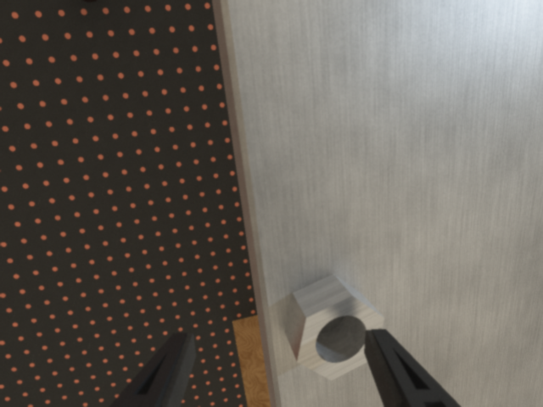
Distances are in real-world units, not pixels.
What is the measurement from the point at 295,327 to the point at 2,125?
107.2cm

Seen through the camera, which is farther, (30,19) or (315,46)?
(30,19)

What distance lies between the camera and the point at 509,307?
0.158 meters

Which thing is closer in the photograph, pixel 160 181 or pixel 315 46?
pixel 315 46

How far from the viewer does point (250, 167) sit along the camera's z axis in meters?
0.108

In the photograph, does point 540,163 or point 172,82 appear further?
point 172,82

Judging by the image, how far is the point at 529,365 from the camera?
0.574 feet

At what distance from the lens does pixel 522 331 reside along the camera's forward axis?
0.166 meters

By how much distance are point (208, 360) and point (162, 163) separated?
0.772 metres

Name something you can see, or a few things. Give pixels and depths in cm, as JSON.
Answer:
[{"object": "nut", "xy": [338, 341], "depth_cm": 12.9}]

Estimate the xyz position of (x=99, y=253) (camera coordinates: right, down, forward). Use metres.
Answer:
(-0.550, 0.159, 0.997)

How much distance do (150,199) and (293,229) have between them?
0.955m

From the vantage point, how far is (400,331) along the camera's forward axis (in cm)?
14.5

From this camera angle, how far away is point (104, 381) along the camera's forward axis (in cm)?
112.1

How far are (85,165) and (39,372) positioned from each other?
2.422 ft

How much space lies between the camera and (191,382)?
1206 millimetres

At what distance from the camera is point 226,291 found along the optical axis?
44.76 inches

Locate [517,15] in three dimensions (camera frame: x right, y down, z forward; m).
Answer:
(0.092, -0.070, 0.116)
